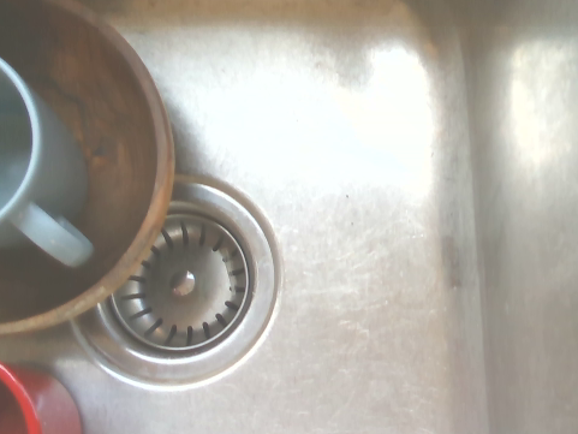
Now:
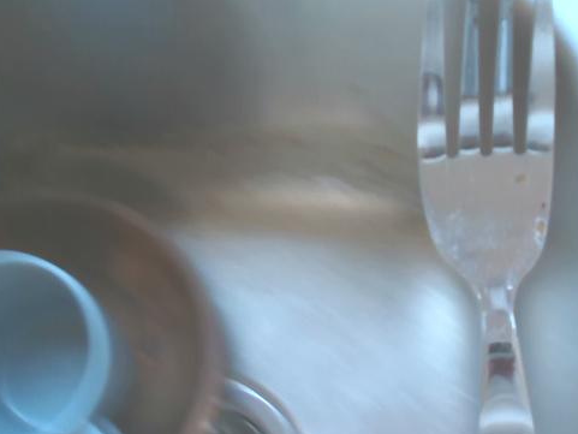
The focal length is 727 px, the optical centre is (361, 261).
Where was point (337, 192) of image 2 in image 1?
out of view
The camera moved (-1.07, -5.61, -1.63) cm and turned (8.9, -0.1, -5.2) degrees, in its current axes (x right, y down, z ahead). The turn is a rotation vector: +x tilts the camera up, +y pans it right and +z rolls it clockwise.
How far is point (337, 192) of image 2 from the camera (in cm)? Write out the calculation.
In image 1: out of view, so can't triangulate
Estimated depth ≈ 38.6 cm
